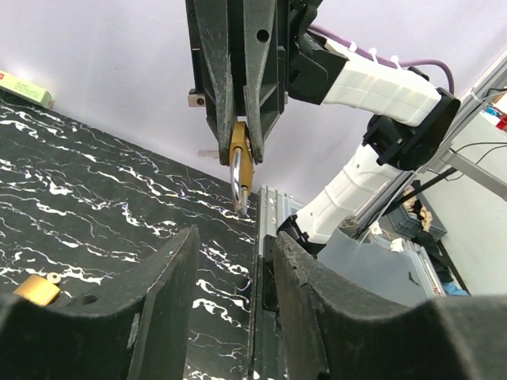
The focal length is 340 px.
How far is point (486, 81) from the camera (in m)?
0.71
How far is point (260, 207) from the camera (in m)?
0.88
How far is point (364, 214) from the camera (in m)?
0.94
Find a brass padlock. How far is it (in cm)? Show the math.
Position in the image: (38, 289)
Edge pixels: (26, 279), (57, 294)
Size in pixels = sqrt((57 - 26)**2 + (294 - 279)**2) = 34 px
Physical size ~ 4.8 cm
Distance from the camera = focal length * physical size / size in pixels = 340 * 4.8 / 34 = 48.0 cm
